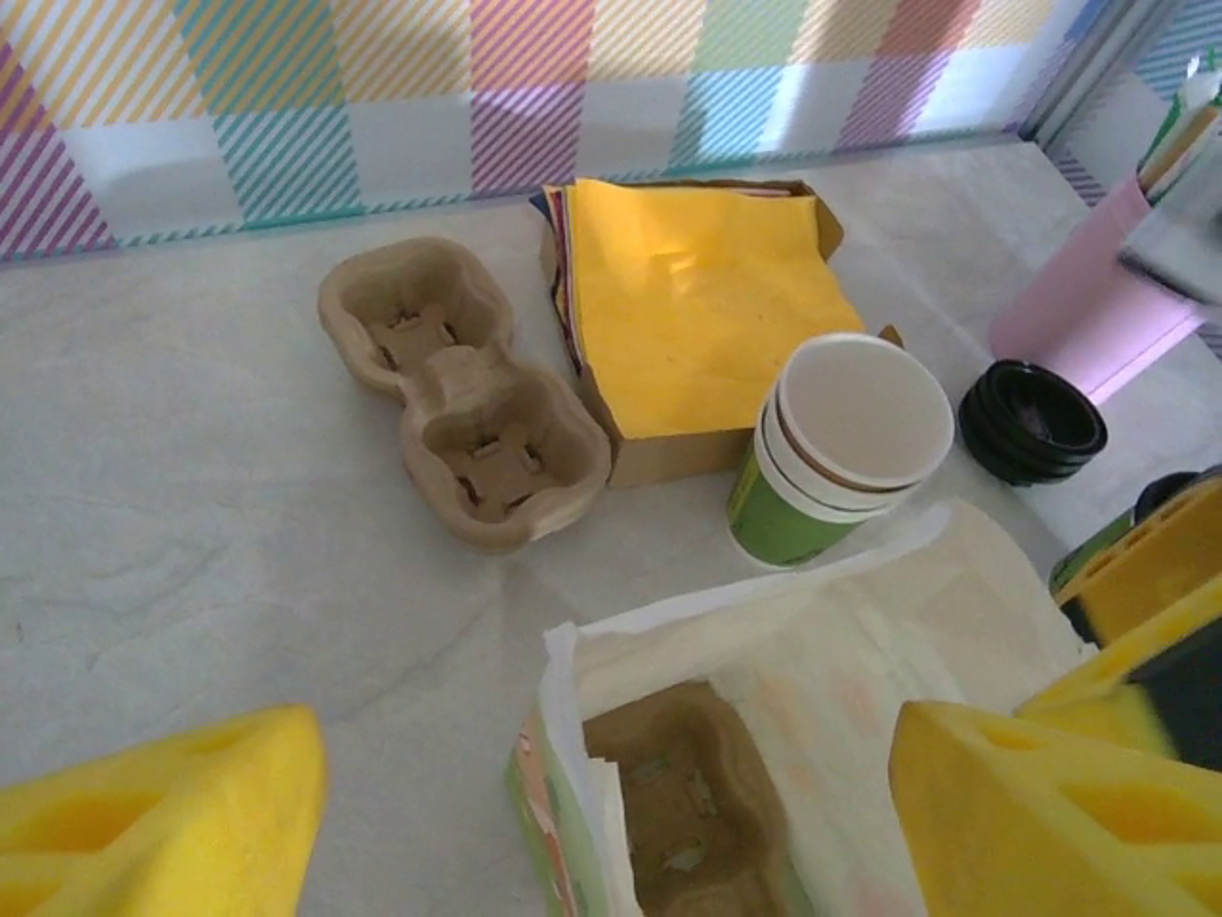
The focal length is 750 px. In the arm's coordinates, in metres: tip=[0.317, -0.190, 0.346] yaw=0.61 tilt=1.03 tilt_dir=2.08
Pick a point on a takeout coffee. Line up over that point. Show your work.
Takeout coffee: pixel (841, 449)
Going straight down, the gripper lands at: (493, 885)
Offset right in the image ≈ 0.143 m
Offset up in the image ≈ 0.171 m
Image right, in the arm's axes = (cos(yaw), sin(yaw)) = (cos(0.61), sin(0.61)) = (0.820, 0.573)
Image up, in the arm's axes = (-sin(yaw), cos(yaw)) = (-0.573, 0.820)
Move = offset right × image right + offset up × image up = 0.143 × (0.820, 0.573) + 0.171 × (-0.573, 0.820) = (0.019, 0.222) m
Target = tip + move = (0.317, -0.190) + (0.019, 0.222) = (0.336, 0.032) m
Length of the move = √(0.019² + 0.222²) = 0.223 m
Lined up before moving (within 0.02 m)? 0.223 ≥ 0.02, so no
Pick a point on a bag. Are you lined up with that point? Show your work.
Bag: pixel (860, 631)
Going straight down, the gripper lands at: (493, 885)
Offset right in the image ≈ 0.116 m
Offset up in the image ≈ 0.070 m
Image right, in the arm's axes = (cos(yaw), sin(yaw)) = (cos(0.61), sin(0.61)) = (0.820, 0.573)
Image up, in the arm's axes = (-sin(yaw), cos(yaw)) = (-0.573, 0.820)
Move = offset right × image right + offset up × image up = 0.116 × (0.820, 0.573) + 0.070 × (-0.573, 0.820) = (0.055, 0.124) m
Target = tip + move = (0.317, -0.190) + (0.055, 0.124) = (0.372, -0.066) m
Length of the move = √(0.055² + 0.124²) = 0.136 m
Lined up (within 0.02 m)? 0.136 ≥ 0.02, so no
